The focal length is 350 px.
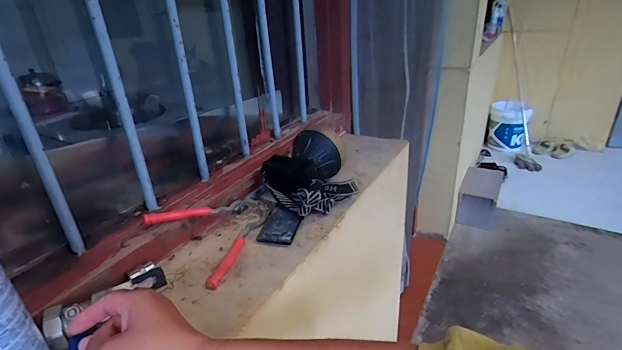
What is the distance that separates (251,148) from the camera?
2.204 ft

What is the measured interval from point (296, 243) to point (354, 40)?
0.535m

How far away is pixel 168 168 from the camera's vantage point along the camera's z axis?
59.3cm

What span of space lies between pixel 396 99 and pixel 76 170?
88.6cm

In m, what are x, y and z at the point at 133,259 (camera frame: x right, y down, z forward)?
(-0.218, 0.104, 0.430)

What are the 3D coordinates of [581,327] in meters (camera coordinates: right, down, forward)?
(1.177, 0.662, 1.522)

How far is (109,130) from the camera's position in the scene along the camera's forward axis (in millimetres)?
492

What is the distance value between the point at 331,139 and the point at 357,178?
0.324ft

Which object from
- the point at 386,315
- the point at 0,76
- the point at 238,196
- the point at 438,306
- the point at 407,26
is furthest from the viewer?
the point at 438,306

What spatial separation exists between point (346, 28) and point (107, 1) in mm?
481

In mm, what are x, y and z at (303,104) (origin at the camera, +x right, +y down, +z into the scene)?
(-18, -157, 777)

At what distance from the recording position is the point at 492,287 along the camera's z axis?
1629 mm

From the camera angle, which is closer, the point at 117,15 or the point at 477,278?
the point at 117,15

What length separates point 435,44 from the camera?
4.120 ft

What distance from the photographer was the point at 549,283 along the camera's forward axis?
169.4cm

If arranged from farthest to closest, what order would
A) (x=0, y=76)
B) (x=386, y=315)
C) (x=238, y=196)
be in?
(x=386, y=315) > (x=238, y=196) > (x=0, y=76)

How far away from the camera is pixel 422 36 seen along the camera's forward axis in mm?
1216

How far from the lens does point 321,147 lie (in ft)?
1.933

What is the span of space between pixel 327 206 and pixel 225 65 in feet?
0.949

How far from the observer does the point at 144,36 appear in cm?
49.4

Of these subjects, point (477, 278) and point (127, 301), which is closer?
point (127, 301)

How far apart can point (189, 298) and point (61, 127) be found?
11.34 inches
